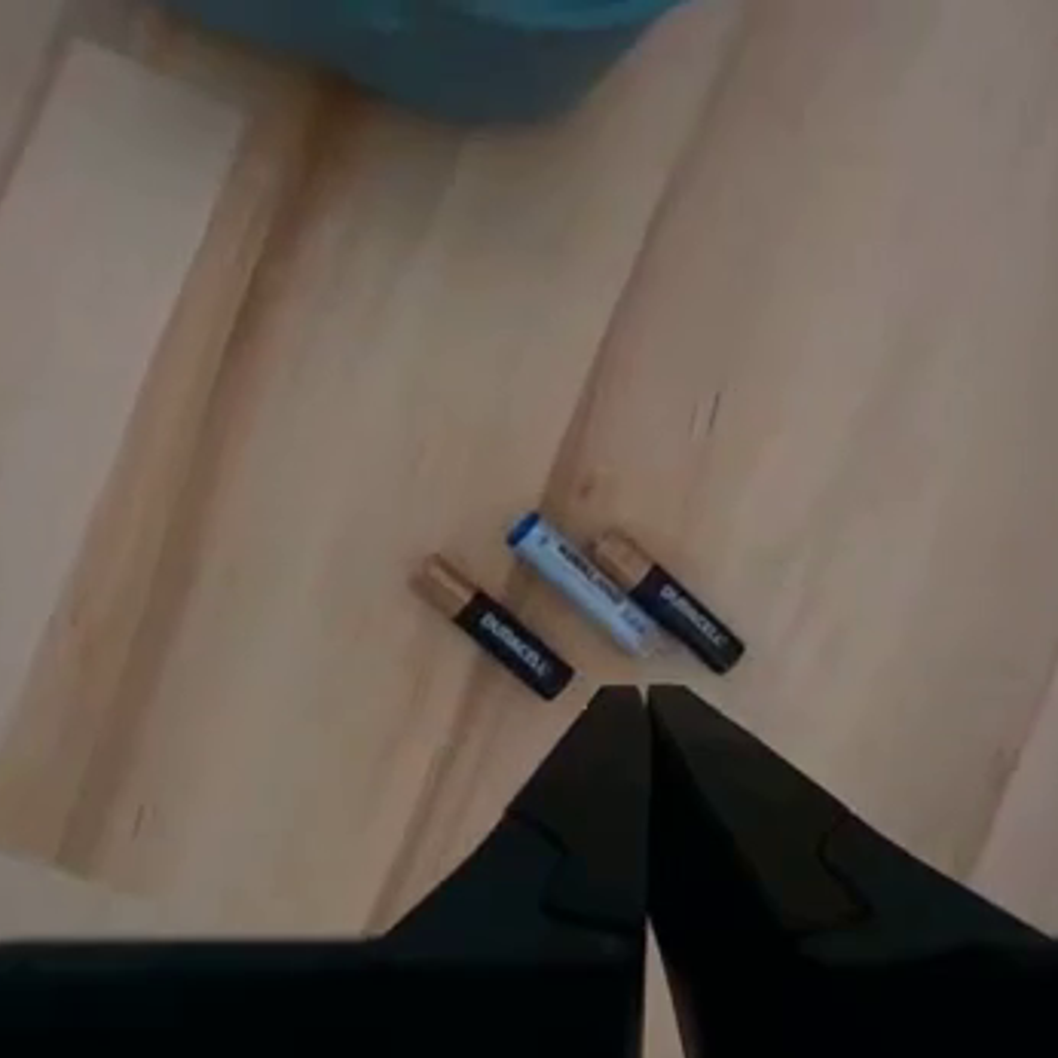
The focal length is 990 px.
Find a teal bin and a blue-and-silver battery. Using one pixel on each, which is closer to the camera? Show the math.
Teal bin: pixel (472, 59), depth ≈ 17.3 cm
Blue-and-silver battery: pixel (548, 551), depth ≈ 22.4 cm
Comparison: 17.3 < 22.4
Closer: teal bin
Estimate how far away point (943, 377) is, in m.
0.242
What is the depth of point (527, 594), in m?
0.232
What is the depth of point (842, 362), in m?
0.239
